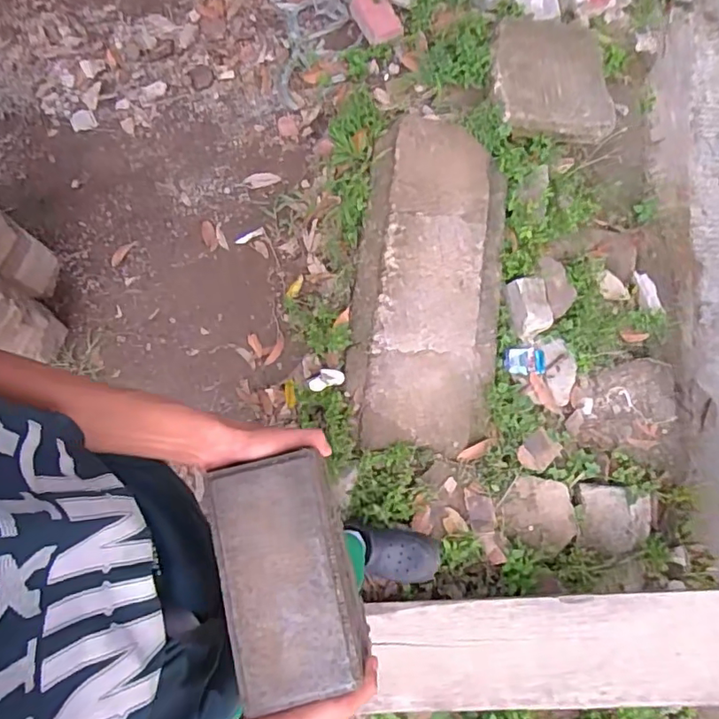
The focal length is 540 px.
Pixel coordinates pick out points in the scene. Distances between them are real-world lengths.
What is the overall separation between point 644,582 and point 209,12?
2.10 metres

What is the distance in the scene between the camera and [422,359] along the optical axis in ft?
4.73

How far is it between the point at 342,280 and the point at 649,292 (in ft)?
3.24

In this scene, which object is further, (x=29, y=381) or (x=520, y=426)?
(x=520, y=426)

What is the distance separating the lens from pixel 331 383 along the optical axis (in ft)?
4.67

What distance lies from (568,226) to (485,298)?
0.31 meters

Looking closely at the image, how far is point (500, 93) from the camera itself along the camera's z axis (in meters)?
1.58

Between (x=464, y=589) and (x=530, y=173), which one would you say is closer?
(x=464, y=589)

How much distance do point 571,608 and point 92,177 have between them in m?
1.73

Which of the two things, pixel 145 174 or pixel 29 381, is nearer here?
pixel 29 381

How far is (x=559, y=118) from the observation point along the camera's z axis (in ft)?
5.20

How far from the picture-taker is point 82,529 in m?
0.35

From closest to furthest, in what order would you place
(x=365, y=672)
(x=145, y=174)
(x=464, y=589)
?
(x=365, y=672) < (x=464, y=589) < (x=145, y=174)

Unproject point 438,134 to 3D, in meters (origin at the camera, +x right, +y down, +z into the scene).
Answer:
(0.231, -0.656, 1.572)

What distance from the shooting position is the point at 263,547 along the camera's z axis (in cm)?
48.5

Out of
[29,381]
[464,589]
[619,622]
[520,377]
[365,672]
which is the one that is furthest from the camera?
[520,377]

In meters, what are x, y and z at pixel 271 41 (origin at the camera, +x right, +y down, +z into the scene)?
(-0.284, -1.027, 1.741)

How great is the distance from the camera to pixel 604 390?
4.965 feet

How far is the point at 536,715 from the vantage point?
1.20 m

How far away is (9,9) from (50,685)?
6.846ft

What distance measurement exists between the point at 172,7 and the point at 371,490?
166.6 centimetres

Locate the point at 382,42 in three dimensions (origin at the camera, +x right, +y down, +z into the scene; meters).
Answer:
(0.072, -1.006, 1.714)

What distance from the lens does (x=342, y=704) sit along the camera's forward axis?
46.4cm
